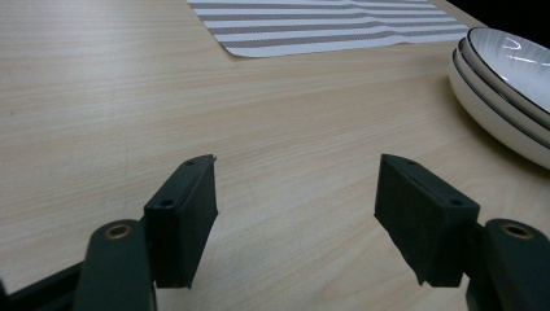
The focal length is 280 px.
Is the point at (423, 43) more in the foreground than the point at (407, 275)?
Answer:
Nope
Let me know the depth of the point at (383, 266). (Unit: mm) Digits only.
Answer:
143
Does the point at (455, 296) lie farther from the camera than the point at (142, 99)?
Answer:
Nope
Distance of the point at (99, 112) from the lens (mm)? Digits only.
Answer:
158
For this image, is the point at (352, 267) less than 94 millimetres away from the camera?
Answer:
Nope
